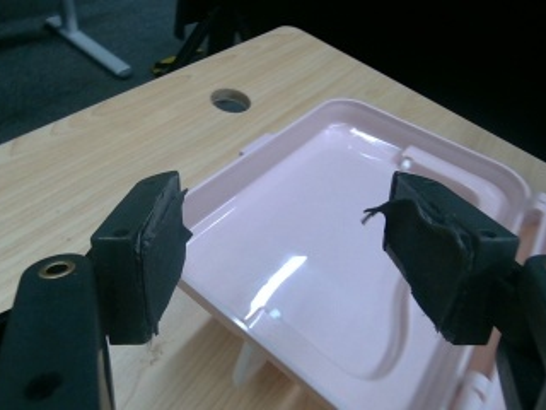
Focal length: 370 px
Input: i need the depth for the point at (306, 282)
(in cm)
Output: ~22.6 cm
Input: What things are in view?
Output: Pale pink plastic tray, wooden table, black gripper fingers, dark carpet, metal table leg.
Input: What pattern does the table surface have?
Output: The table has a light wood-grain pattern.
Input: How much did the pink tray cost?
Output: Can't tell from the photo.
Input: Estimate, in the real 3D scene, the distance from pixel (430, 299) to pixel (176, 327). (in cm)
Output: ~21.5 cm
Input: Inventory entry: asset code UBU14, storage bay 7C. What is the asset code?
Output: The asset code is UBU14.
